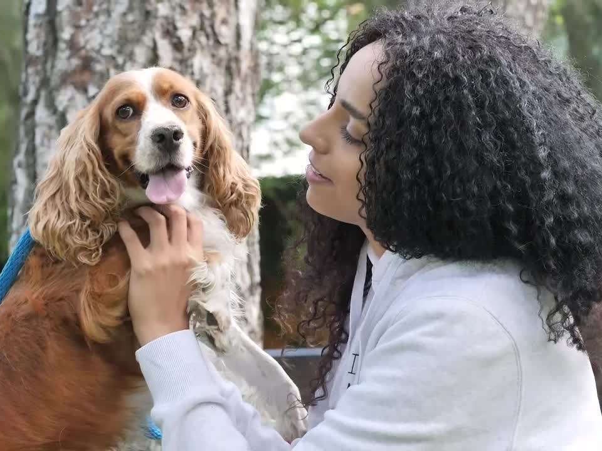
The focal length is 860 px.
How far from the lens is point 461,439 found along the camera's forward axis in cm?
158

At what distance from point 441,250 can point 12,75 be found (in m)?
8.38

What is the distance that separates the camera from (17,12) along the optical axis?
900 cm

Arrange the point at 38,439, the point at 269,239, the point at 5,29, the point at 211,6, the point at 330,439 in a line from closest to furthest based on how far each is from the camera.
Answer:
the point at 330,439, the point at 38,439, the point at 211,6, the point at 5,29, the point at 269,239

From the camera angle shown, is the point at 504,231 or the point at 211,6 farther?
the point at 211,6

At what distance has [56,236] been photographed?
2.35 m

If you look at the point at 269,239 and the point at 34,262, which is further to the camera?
the point at 269,239

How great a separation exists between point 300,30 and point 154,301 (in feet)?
37.7

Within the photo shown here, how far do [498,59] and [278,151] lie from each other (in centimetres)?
1034

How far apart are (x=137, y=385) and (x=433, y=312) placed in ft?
3.48

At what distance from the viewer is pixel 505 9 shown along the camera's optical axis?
412cm

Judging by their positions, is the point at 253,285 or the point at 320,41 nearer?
the point at 253,285

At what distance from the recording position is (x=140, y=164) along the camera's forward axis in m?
2.44

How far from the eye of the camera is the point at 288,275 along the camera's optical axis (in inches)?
114

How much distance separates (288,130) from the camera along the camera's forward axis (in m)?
12.2

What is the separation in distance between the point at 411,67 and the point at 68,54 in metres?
1.43

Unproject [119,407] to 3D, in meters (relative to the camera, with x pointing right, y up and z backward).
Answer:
(-0.49, -0.50, -2.32)

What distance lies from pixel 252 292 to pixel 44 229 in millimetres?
976

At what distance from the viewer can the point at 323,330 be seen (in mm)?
2640

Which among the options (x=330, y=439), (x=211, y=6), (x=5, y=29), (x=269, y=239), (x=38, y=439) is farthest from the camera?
(x=269, y=239)

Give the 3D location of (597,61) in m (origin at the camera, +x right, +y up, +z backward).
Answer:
(2.95, 1.64, -8.56)

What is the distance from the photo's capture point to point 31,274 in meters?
2.36

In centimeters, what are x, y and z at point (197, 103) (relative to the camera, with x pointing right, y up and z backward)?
(-32, 38, -268)
